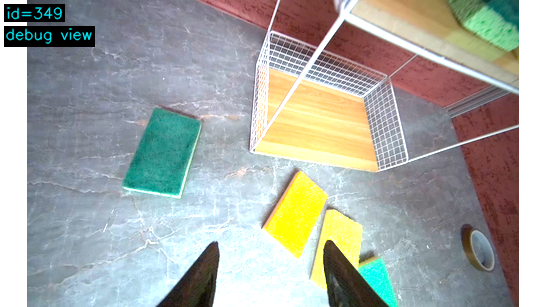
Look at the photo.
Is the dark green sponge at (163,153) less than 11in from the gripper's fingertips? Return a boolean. True
